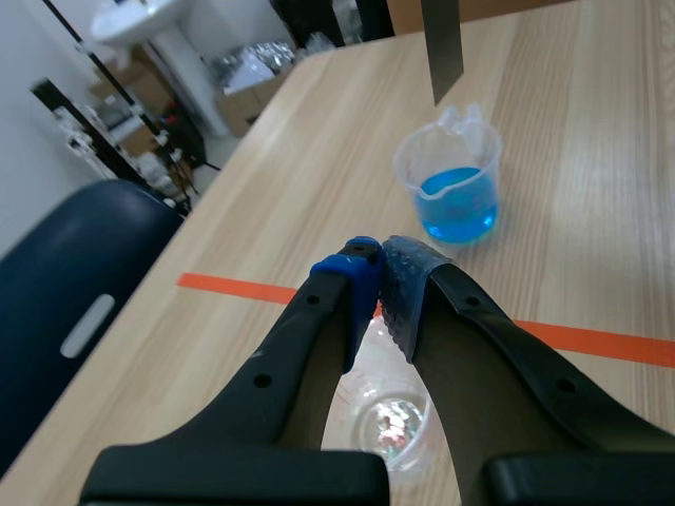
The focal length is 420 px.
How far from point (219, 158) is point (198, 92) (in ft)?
1.24

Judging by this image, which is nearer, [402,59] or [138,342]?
[138,342]

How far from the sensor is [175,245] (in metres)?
0.57

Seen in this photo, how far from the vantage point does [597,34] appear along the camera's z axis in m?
0.54

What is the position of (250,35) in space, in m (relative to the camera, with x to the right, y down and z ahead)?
(-0.516, -1.285, 2.345)

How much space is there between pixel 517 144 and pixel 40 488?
0.60 m

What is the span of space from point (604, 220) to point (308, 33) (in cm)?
223.2

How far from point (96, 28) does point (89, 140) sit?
67.6cm

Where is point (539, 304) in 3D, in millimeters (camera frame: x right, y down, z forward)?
(162, 36, 337)

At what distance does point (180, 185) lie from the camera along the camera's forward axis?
2.03 meters

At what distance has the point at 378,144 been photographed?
0.56m

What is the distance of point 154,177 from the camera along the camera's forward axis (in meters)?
2.00

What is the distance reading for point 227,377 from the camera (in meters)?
0.40

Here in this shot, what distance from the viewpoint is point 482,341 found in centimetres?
7.8

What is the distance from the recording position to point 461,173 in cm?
41.5

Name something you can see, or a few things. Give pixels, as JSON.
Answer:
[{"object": "blue beaker", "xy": [454, 195]}]

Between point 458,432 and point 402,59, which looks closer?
point 458,432

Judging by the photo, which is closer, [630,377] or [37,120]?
[630,377]
